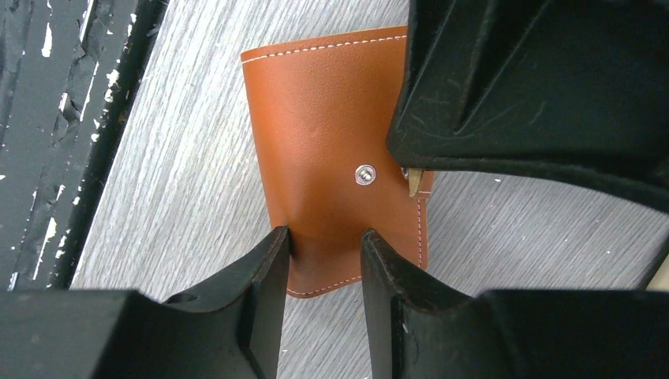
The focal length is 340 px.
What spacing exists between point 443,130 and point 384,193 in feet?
0.159

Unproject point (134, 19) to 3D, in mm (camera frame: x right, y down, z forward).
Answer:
(-85, -76, 146)

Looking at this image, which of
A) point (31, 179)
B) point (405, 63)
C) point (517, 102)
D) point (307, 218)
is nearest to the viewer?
point (517, 102)

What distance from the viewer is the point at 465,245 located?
18.1 cm

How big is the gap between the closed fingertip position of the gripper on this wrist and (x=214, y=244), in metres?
0.066

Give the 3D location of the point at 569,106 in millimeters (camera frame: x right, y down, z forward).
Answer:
(44, -16, 62)

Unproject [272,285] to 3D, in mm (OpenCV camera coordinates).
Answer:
(-17, 27, 100)

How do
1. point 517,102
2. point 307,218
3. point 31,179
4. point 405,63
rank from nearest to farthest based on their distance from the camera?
1. point 517,102
2. point 405,63
3. point 307,218
4. point 31,179

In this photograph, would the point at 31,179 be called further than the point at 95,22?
Yes

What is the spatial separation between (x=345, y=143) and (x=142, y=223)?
11.8cm

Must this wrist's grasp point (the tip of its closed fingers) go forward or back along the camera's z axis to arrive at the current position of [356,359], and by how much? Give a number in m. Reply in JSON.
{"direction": "forward", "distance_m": 0.055}

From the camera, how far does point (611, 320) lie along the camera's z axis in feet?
0.105

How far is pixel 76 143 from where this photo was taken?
0.532ft

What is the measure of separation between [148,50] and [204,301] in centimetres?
13.1

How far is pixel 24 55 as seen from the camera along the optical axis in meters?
0.150

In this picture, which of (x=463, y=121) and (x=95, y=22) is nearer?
(x=463, y=121)

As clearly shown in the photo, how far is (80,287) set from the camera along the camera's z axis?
0.615 feet

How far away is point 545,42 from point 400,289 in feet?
0.193

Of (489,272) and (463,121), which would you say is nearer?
(463,121)

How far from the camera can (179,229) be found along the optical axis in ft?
0.581

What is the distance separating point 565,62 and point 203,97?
0.140m

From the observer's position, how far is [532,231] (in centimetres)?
17.9

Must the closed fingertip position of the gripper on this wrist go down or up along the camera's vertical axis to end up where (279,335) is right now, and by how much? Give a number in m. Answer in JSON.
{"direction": "down", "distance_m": 0.030}

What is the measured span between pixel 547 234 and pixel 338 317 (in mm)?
122

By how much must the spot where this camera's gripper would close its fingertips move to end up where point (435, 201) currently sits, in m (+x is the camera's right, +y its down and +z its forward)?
(0.057, -0.014, 0.024)

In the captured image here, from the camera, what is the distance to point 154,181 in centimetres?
16.9

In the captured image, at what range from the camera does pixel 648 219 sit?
17.7cm
